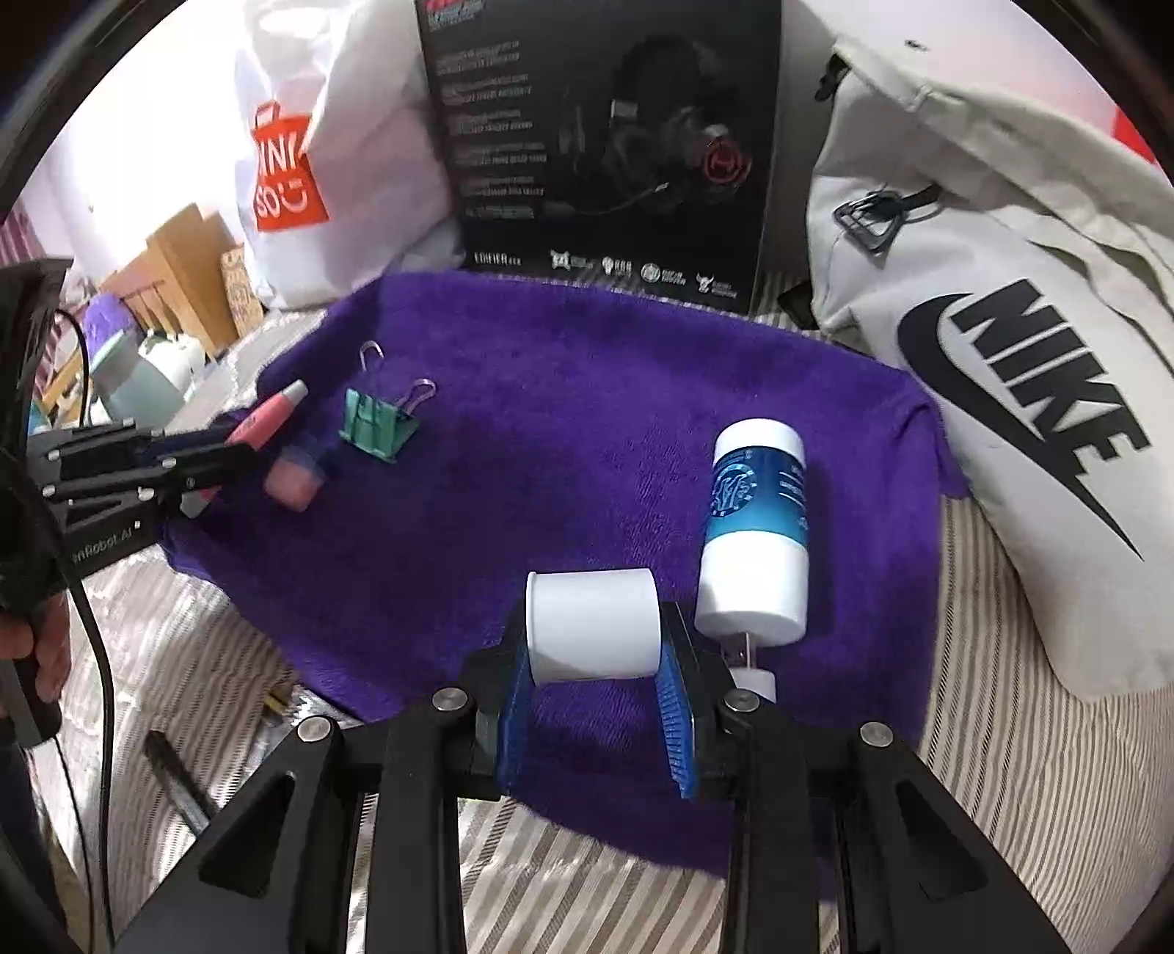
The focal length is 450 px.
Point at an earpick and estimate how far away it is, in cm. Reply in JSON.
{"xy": [268, 419], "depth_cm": 17.4}
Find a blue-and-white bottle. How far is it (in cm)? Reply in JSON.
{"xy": [756, 536], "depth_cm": 13.0}
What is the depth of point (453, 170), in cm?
23.4
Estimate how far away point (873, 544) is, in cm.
15.8
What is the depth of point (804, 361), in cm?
18.6
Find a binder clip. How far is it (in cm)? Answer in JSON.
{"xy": [374, 431], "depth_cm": 19.8}
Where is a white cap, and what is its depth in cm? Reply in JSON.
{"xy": [593, 621], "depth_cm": 10.3}
